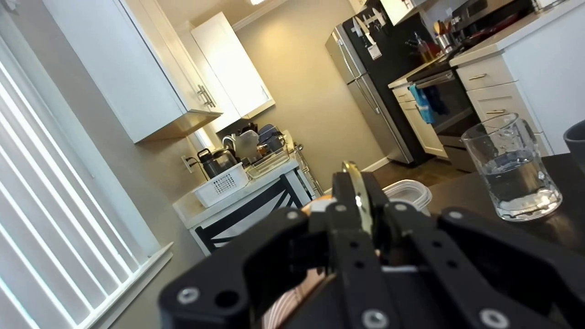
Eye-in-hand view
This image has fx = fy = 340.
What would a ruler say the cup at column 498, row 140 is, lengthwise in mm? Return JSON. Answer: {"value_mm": 175}
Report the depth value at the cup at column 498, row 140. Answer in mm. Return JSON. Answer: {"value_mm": 518}
